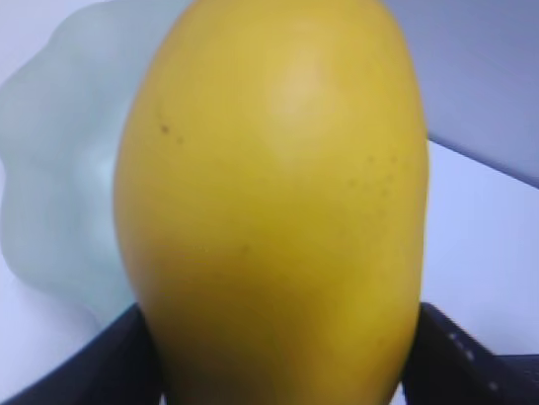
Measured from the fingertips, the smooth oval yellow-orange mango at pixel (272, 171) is 0.06 m away.
